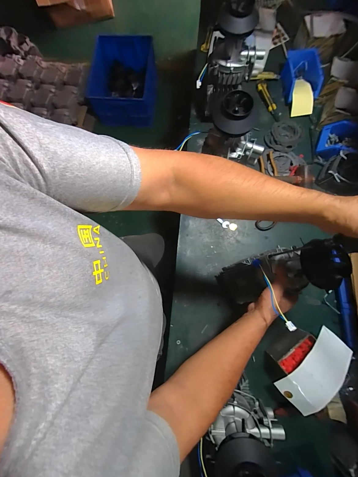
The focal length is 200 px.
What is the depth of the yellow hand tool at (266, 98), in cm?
81.5
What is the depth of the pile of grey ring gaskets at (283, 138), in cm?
78.1
